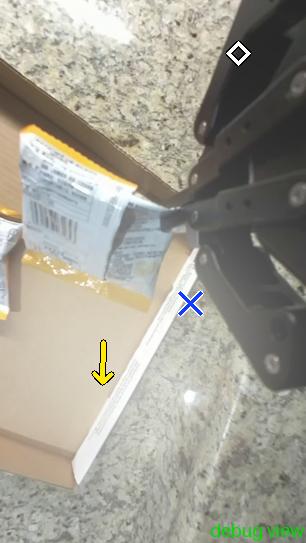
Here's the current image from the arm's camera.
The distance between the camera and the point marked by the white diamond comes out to 10.0 centimetres.
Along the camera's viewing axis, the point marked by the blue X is 40.1 centimetres out.
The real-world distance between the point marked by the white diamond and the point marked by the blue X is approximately 32.2 centimetres.
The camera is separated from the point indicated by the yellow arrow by 36.2 centimetres.
